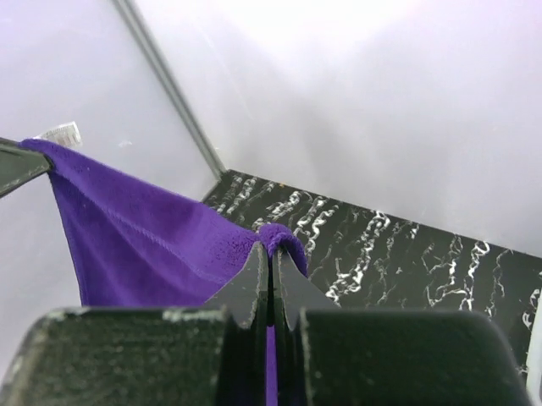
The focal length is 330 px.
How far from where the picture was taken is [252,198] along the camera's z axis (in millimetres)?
953

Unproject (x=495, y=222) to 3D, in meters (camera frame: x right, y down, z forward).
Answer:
(0.423, 0.029, 0.626)

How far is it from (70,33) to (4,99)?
0.180 meters

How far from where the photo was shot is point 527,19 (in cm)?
37.1

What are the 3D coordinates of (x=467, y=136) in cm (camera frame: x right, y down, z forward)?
(30.6, -11.1, 52.0)

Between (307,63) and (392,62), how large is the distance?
0.151 metres

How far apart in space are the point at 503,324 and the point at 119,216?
648 millimetres

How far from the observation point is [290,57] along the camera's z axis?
0.590 metres

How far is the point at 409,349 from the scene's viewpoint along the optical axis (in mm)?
31

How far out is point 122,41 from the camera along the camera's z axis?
73.4 cm

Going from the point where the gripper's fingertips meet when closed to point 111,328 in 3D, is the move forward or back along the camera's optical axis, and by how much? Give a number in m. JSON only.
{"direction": "back", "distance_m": 0.116}

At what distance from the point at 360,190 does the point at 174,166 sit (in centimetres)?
52.2

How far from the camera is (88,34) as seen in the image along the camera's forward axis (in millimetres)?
678

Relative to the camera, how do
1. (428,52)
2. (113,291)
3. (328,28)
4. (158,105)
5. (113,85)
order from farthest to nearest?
(158,105)
(113,85)
(328,28)
(428,52)
(113,291)

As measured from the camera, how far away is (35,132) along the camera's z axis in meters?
0.654

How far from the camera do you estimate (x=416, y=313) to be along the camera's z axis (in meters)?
0.034

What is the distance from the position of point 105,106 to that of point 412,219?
747 millimetres

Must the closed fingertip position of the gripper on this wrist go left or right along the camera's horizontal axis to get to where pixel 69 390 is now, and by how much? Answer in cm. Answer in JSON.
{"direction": "left", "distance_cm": 1.6}

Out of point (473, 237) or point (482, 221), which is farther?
point (473, 237)

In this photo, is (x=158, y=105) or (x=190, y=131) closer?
(x=158, y=105)

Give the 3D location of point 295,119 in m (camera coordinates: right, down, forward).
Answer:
(0.046, -0.187, 0.713)

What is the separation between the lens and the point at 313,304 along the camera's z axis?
80 millimetres

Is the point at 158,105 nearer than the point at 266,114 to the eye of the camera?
No

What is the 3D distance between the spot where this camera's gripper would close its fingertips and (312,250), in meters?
0.648

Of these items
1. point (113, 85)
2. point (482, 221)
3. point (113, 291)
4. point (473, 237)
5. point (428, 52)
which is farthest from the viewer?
point (113, 85)

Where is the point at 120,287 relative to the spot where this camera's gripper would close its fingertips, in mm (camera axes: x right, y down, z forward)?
(-109, 39, 89)

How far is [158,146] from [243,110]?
268mm
